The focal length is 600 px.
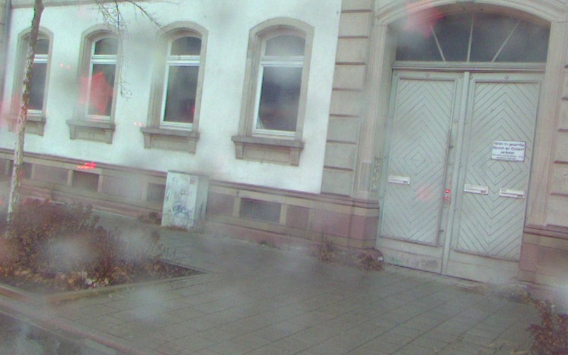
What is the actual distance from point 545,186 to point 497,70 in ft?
6.38

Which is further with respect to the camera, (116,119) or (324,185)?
(116,119)

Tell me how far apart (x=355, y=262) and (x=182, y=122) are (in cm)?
501

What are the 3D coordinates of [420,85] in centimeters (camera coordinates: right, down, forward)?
(225, -145, 992)

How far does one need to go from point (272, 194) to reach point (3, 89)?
8638 millimetres

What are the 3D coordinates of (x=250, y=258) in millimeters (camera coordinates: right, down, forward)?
(-515, 1187, 9210)

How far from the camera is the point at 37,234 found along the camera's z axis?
7655mm

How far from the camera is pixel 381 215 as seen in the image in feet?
33.3

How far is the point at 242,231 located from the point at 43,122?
632 centimetres

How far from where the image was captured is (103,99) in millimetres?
12841

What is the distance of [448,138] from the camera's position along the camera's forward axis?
9602mm

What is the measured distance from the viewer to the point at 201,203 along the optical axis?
1133 cm

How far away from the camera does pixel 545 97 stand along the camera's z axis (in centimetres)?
882

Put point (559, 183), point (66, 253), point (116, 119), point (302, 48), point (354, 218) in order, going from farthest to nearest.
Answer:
point (116, 119) > point (302, 48) > point (354, 218) > point (559, 183) > point (66, 253)

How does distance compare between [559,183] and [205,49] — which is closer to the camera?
[559,183]

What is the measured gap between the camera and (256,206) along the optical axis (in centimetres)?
1138

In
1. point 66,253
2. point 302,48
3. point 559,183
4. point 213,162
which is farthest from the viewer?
point 213,162

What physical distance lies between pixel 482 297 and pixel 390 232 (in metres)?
2.28

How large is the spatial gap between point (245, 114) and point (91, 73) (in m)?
4.72

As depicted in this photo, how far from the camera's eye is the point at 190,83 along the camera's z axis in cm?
1183

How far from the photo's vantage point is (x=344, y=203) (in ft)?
32.7

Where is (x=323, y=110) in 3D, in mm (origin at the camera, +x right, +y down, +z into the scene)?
(676, -1104, 10337)
